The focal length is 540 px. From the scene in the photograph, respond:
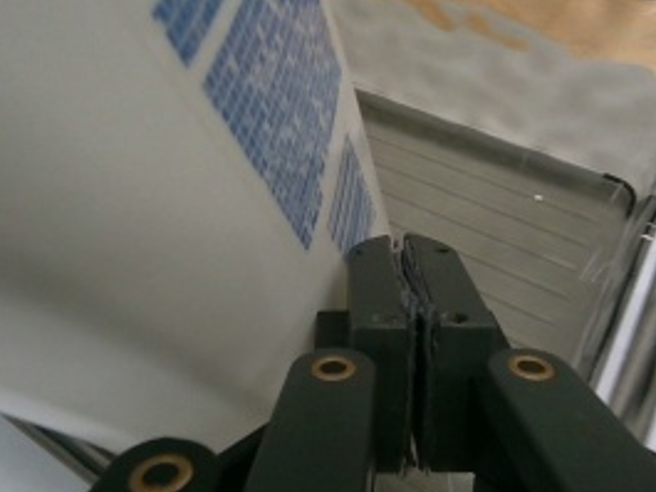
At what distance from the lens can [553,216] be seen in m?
0.180

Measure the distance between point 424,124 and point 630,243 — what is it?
87 mm

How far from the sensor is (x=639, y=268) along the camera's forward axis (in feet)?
0.441

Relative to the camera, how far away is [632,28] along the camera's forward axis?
0.139 m

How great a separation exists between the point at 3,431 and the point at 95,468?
0.035 m

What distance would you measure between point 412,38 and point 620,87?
6.8 cm

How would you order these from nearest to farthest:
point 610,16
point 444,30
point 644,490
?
point 644,490
point 610,16
point 444,30

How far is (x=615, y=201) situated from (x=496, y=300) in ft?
0.180

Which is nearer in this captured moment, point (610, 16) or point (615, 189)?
point (610, 16)

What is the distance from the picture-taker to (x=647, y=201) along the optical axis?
6.16 inches

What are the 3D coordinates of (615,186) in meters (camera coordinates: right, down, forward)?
(0.098, -0.020, 0.179)

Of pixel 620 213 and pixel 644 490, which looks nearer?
pixel 644 490

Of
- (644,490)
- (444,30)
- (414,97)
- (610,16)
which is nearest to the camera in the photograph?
(644,490)

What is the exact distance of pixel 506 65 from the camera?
0.169 m

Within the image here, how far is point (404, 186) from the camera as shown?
195 mm

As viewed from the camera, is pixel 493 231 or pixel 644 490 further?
pixel 493 231

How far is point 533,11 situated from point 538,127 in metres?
0.044

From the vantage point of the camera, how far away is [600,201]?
17.9 cm

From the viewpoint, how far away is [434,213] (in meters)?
0.188

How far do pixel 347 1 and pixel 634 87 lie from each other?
0.095 m

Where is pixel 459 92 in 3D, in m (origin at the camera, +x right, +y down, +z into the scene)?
(0.047, -0.055, 0.190)

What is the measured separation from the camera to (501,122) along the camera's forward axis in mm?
190

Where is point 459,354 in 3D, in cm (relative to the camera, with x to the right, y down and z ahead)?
(1.9, 1.6, 7.8)
